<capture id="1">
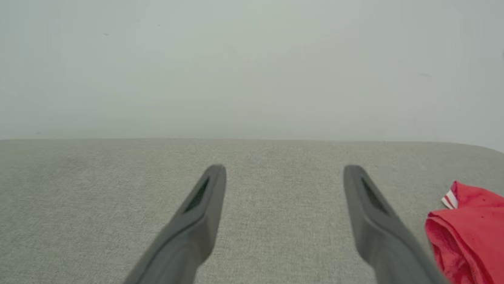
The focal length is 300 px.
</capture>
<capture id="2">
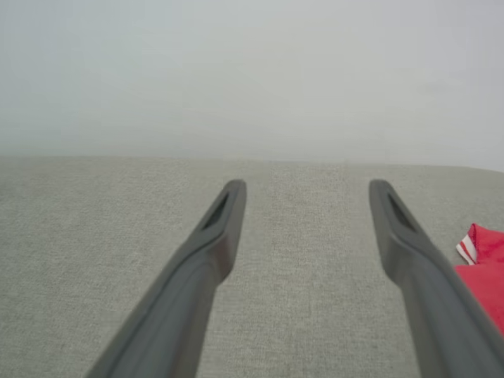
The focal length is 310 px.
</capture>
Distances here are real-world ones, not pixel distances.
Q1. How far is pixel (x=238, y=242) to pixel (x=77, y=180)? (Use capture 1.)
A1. 26.8 centimeters.

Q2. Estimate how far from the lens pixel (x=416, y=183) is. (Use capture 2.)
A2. 36.8 centimeters.

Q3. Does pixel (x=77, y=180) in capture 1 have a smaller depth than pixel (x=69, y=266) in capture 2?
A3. No.

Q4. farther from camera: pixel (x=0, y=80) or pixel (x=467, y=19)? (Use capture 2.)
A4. Pixel (x=0, y=80).

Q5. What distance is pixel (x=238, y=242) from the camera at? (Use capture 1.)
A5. 29.9 centimeters.

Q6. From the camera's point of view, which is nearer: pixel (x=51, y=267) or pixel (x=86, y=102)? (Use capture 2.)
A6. Pixel (x=51, y=267).

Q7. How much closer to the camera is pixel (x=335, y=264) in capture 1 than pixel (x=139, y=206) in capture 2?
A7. 9.6 centimeters.

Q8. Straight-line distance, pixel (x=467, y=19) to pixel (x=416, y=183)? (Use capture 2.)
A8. 29.2 centimeters.

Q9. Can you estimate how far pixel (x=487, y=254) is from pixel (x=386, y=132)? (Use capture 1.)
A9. 44.9 centimeters.

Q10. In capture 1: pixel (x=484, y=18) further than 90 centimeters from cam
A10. No.

